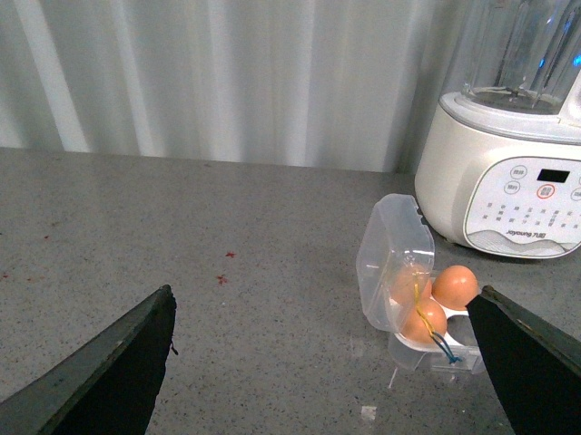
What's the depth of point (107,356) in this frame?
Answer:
Somewhere near 0.070 m.
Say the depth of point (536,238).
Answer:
Approximately 0.434 m.
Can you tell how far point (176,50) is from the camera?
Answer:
Looks like 0.623 m.
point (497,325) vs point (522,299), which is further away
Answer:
Point (522,299) sits farther back.
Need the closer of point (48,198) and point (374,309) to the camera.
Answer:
It's point (374,309).
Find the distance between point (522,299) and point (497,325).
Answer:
They're about 0.404 m apart.
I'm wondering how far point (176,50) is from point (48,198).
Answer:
That's roughly 0.325 m.
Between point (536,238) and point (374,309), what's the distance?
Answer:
About 0.266 m.
